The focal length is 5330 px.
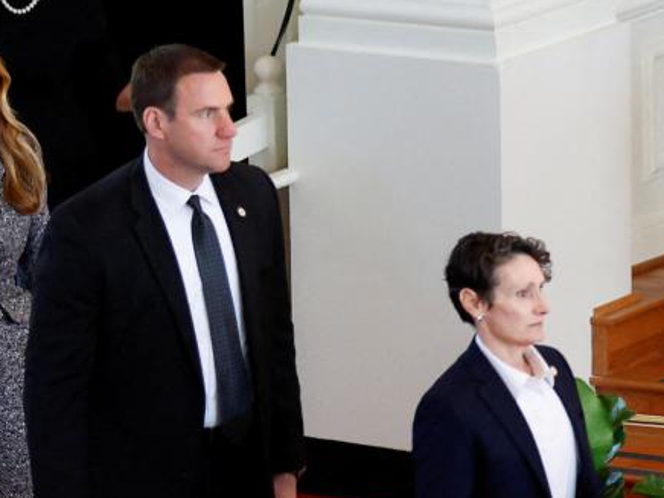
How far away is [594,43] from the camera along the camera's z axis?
47.7 feet

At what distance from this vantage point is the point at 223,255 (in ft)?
31.3

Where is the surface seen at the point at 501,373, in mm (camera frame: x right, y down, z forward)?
(292, 215, 9172)

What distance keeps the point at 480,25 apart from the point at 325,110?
70 centimetres

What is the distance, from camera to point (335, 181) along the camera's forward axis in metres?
14.4

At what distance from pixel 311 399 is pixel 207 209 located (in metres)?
5.30

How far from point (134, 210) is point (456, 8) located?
4.61m

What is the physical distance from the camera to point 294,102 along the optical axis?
14492mm

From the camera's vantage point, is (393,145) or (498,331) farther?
(393,145)

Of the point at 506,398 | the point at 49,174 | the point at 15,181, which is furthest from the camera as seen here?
the point at 49,174

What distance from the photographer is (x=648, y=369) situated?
15.2 meters

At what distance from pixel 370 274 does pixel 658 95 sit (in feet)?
7.91

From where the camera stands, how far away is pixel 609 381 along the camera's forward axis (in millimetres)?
14919

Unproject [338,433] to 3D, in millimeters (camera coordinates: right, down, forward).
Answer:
(19, 511, 14766)

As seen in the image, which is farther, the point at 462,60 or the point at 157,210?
the point at 462,60

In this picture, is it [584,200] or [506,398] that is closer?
[506,398]

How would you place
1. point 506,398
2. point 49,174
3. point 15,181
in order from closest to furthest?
point 506,398 → point 15,181 → point 49,174

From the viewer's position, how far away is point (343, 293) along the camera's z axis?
1455cm

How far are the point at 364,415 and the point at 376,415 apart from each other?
6 centimetres

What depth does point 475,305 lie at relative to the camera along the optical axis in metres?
9.16

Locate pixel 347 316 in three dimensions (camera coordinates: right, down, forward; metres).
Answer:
(0.04, 0.18, 14.56)

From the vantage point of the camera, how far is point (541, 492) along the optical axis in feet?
30.1

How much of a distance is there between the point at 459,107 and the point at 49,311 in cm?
467
